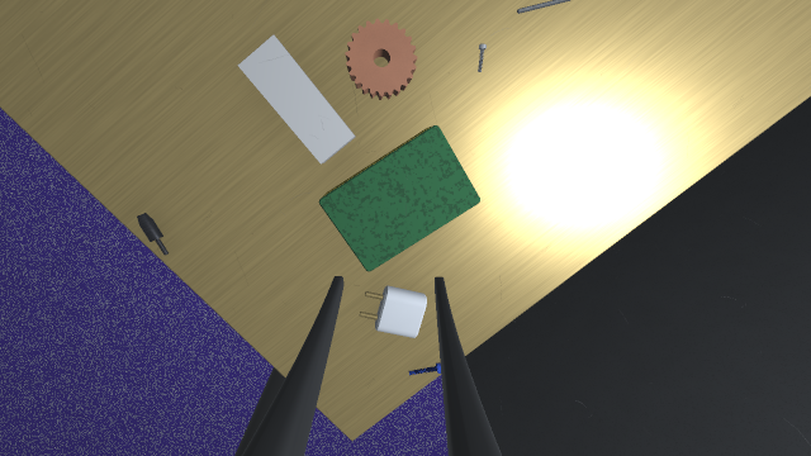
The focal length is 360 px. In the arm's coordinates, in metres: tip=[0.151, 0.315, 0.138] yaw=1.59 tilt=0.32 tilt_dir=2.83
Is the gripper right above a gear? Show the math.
Gear: at (382, 47)
Spot straight below the gripper: (382, 233)
Offset right in the image: about 0.002 m
Offset up in the image: about 0.130 m
Image right, in the arm's axes = (cos(yaw), sin(yaw)) = (cos(1.59), sin(1.59)) = (-0.019, 1.000)
Image up, in the arm's axes = (-sin(yaw), cos(yaw)) = (-1.000, -0.019)
Move = offset right * image right + offset up * image up = 0.002 * (-0.019, 1.000) + 0.130 * (-1.000, -0.019) = (-0.130, 0.000) m
New position = tip + move = (0.151, 0.315) + (-0.130, 0.000) = (0.021, 0.315) m
Distance to move = sqrt((-0.130)^2 + 0.000^2) = 0.130 m
Lined up (within 0.02 m)? 0.130 >= 0.02, so no
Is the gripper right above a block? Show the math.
Block: at (297, 99)
Spot straight below the gripper: (382, 233)
Offset right in the image: about -0.058 m
Offset up in the image: about 0.095 m
Image right, in the arm's axes = (cos(yaw), sin(yaw)) = (cos(1.59), sin(1.59)) = (-0.019, 1.000)
Image up, in the arm's axes = (-sin(yaw), cos(yaw)) = (-1.000, -0.019)
Move = offset right * image right + offset up * image up = -0.058 * (-0.019, 1.000) + 0.095 * (-1.000, -0.019) = (-0.094, -0.060) m
New position = tip + move = (0.151, 0.315) + (-0.094, -0.060) = (0.057, 0.255) m
Distance to move = sqrt((-0.094)^2 + (-0.060)^2) = 0.112 m
Lined up (within 0.02 m)? 0.112 >= 0.02, so no
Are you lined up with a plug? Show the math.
Plug: at (398, 310)
Spot straight below the gripper: (382, 233)
Offset right in the image: about 0.013 m
Offset up in the image: about -0.070 m
Image right, in the arm's axes = (cos(yaw), sin(yaw)) = (cos(1.59), sin(1.59)) = (-0.019, 1.000)
Image up, in the arm's axes = (-sin(yaw), cos(yaw)) = (-1.000, -0.019)
Move = offset right * image right + offset up * image up = 0.013 * (-0.019, 1.000) + (-0.070) * (-1.000, -0.019) = (0.070, 0.014) m
New position = tip + move = (0.151, 0.315) + (0.070, 0.014) = (0.221, 0.329) m
Distance to move = sqrt(0.070^2 + 0.014^2) = 0.071 m
Lined up (within 0.02 m)? 0.071 >= 0.02, so no
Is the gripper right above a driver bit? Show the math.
Driver bit: at (540, 5)
Spot straight below the gripper: (382, 233)
Offset right in the image: about 0.124 m
Offset up in the image: about 0.167 m
Image right, in the arm's axes = (cos(yaw), sin(yaw)) = (cos(1.59), sin(1.59)) = (-0.019, 1.000)
Image up, in the arm's axes = (-sin(yaw), cos(yaw)) = (-1.000, -0.019)
Move = offset right * image right + offset up * image up = 0.124 * (-0.019, 1.000) + 0.167 * (-1.000, -0.019) = (-0.169, 0.121) m
New position = tip + move = (0.151, 0.315) + (-0.169, 0.121) = (-0.018, 0.436) m
Distance to move = sqrt((-0.169)^2 + 0.121^2) = 0.208 m
Lined up (within 0.02 m)? 0.208 >= 0.02, so no
